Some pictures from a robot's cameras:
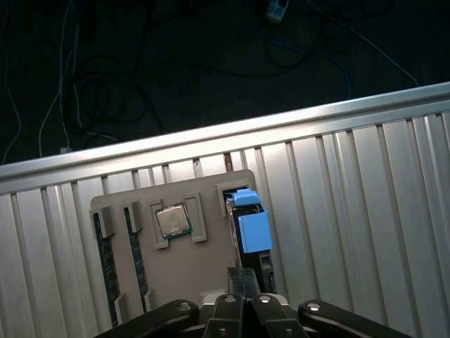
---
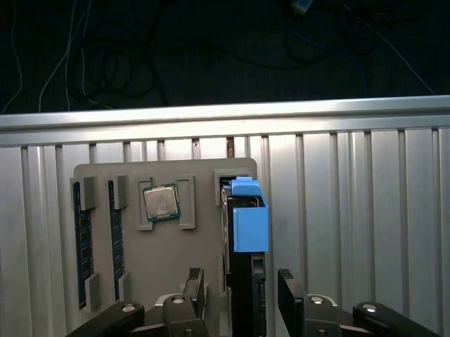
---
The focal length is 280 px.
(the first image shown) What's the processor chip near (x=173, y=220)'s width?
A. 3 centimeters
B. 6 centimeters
A

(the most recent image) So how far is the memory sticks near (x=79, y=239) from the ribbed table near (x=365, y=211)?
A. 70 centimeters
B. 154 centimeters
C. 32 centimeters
C

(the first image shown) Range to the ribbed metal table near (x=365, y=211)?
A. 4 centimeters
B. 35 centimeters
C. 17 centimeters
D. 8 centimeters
B

